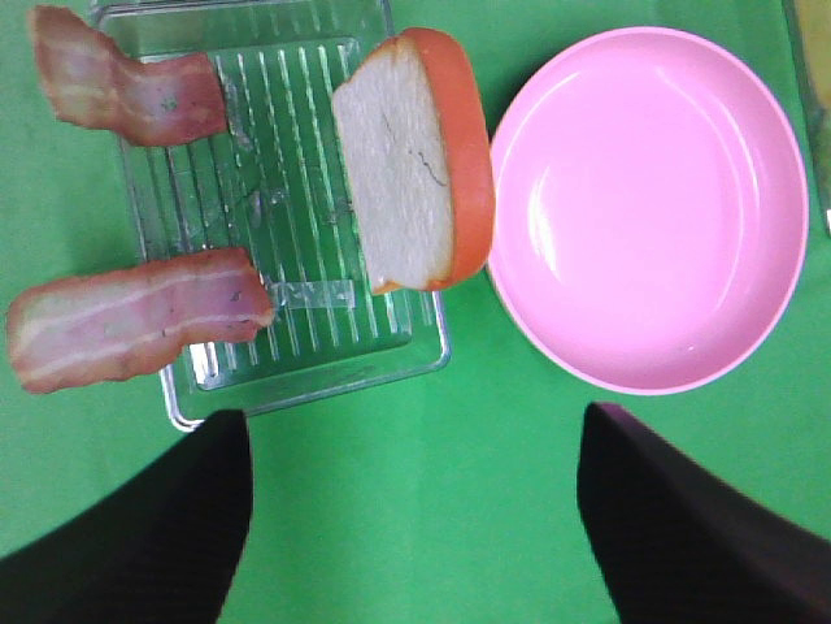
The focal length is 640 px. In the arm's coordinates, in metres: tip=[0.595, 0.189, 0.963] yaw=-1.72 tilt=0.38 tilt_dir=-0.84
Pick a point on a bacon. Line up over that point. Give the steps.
Bacon: at (113, 325)
Going straight down, the gripper lands at: (298, 309)
Gap right in the image ≈ -0.080 m
Gap up in the image ≈ 0.002 m
Image right, in the arm's axes = (cos(yaw), sin(yaw)) = (cos(-1.72), sin(-1.72)) = (-0.149, -0.989)
Image up, in the arm's axes = (-sin(yaw), cos(yaw)) = (0.989, -0.149)
Move = gap right × image right + gap up × image up = -0.080 × (-0.149, -0.989) + 0.002 × (0.989, -0.149) = (0.014, 0.079) m
Goal = tip + move = (0.595, 0.189) + (0.014, 0.079) = (0.609, 0.268) m
Length of the move = √(0.014² + 0.079²) = 0.080 m
Lined up before the move (within 0.02 m)? 0.080 ≥ 0.02, so no
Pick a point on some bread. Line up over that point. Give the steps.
Bread: at (408, 111)
Going straight down, the gripper lands at: (298, 309)
Gap right in the image ≈ 0.032 m
Gap up in the image ≈ 0.089 m
Image right, in the arm's axes = (cos(yaw), sin(yaw)) = (cos(-1.72), sin(-1.72)) = (-0.149, -0.989)
Image up, in the arm's axes = (-sin(yaw), cos(yaw)) = (0.989, -0.149)
Move = gap right × image right + gap up × image up = 0.032 × (-0.149, -0.989) + 0.089 × (0.989, -0.149) = (0.083, -0.045) m
Goal = tip + move = (0.595, 0.189) + (0.083, -0.045) = (0.678, 0.144) m
Length of the move = √(0.083² + (-0.045)²) = 0.094 m
Lined up before the move (within 0.02 m)? 0.094 ≥ 0.02, so no
